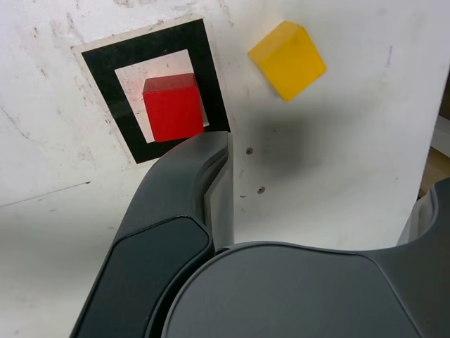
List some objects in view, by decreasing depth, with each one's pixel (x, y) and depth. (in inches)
1. red cube: [173, 104]; 8.1 in
2. yellow cube: [287, 56]; 8.0 in

